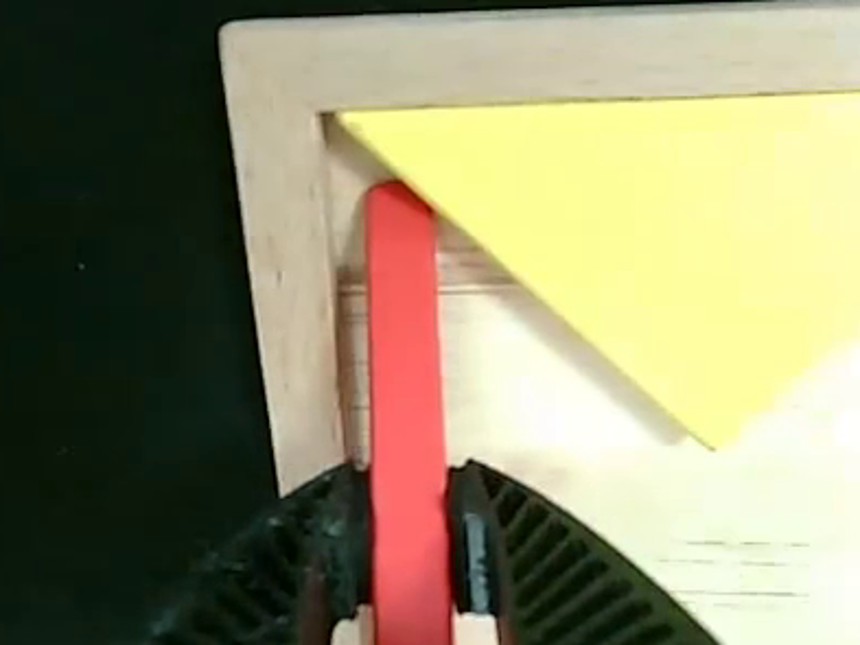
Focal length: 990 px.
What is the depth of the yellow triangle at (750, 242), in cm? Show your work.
Actual span: about 4.5 cm
Endpoints: (744, 98), (758, 415)
Span in the image = sqrt((758 - 744)^2 + (415 - 98)^2) = 317 px
Depth = focal length * actual span / span in the image = 990 * 4.5 / 317 = 14.1 cm
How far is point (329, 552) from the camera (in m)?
0.116
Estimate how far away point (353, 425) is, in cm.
14.9
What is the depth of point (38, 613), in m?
0.161
